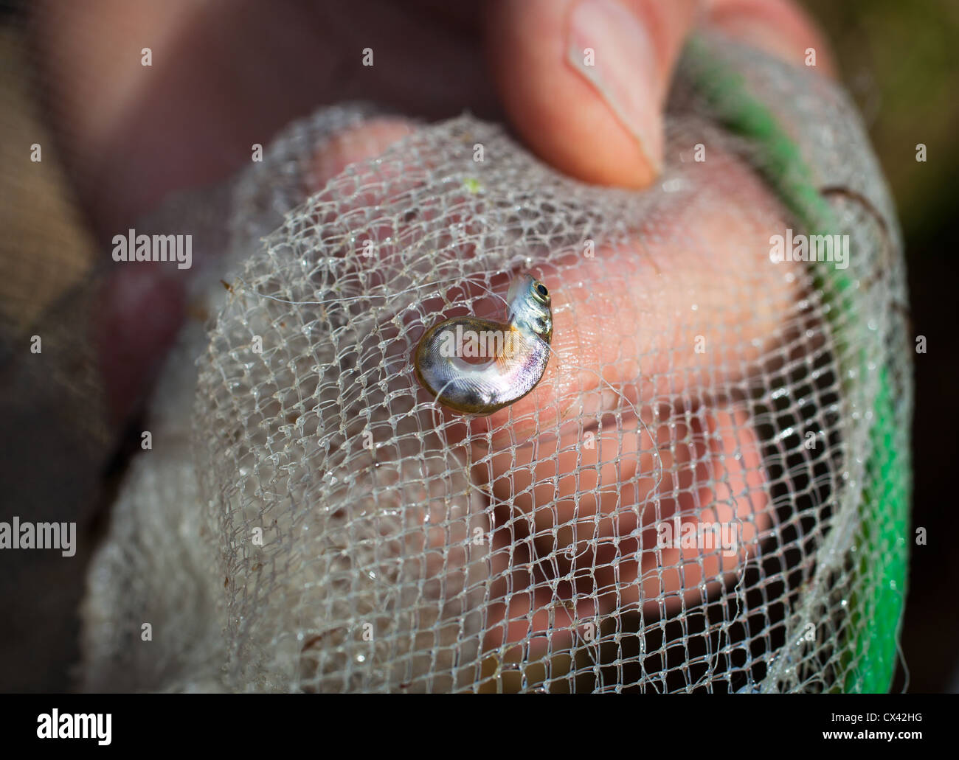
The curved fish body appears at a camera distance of 107 millimetres.
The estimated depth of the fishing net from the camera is 117 millimetres.
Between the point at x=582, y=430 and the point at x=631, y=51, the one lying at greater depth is the point at x=631, y=51.
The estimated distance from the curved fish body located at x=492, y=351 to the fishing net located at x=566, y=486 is 19 millimetres.
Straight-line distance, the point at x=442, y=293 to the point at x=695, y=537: 40 millimetres.
